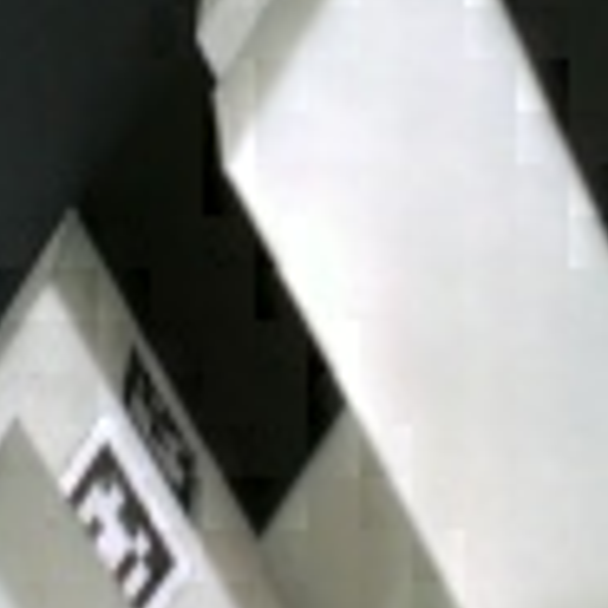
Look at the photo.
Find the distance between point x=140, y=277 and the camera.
219 millimeters
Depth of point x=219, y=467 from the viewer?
228 millimeters
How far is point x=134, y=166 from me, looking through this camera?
215 millimeters
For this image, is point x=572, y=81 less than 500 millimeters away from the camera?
yes
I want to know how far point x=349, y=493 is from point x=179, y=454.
40 millimeters
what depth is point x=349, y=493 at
228 millimeters
